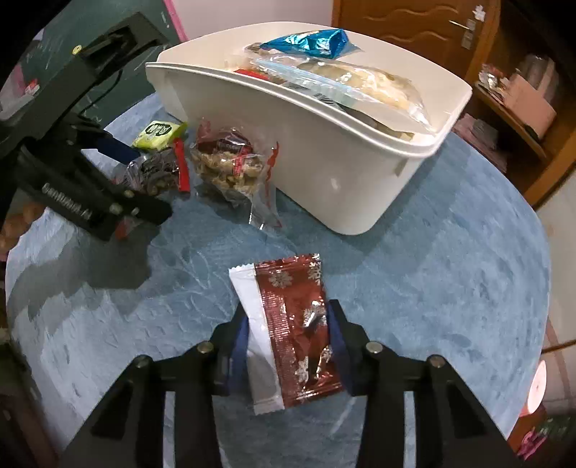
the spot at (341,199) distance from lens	10.4 cm
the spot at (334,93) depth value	11.3 cm
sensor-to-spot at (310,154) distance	9.1 cm
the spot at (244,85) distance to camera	8.1 cm
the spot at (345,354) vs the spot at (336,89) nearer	the spot at (345,354)
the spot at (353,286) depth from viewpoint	12.4 cm
